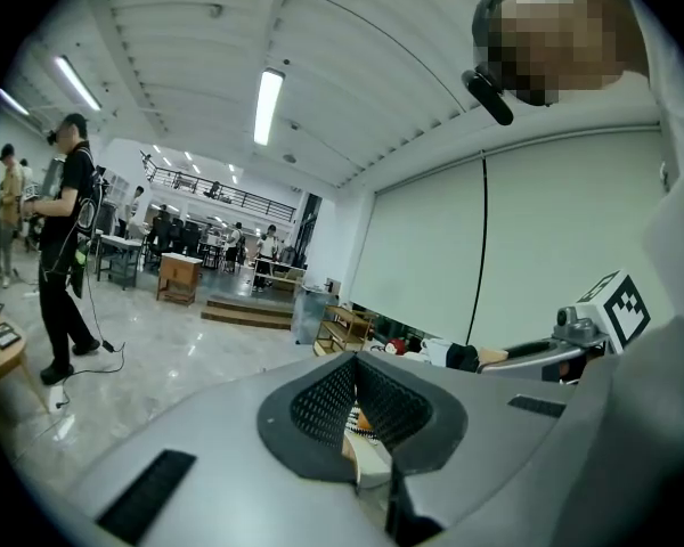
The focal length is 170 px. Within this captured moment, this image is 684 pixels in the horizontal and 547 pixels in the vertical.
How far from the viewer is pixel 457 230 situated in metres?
1.368

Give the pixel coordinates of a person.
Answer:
(62,239)

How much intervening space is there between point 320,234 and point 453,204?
2.990 m

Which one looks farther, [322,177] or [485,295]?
[322,177]

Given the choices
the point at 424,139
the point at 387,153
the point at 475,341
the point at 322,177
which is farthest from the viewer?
the point at 322,177

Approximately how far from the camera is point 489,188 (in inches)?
43.58

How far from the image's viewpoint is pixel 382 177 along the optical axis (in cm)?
216.9

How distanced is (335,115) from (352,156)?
0.774 meters

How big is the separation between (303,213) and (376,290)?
12.239 feet

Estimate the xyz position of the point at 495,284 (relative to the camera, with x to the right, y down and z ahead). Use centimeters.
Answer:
(114.3, 9.1, 102.0)

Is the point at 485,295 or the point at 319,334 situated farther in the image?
the point at 319,334

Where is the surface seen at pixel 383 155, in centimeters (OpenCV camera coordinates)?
(56.8, -165.6, 207.4)

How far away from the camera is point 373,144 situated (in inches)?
74.71

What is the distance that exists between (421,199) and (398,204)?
374mm

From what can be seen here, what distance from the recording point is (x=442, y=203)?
1.536 m

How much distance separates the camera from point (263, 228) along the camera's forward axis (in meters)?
4.751

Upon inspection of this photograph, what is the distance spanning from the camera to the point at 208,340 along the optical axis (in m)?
1.672

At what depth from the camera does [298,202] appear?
4889mm
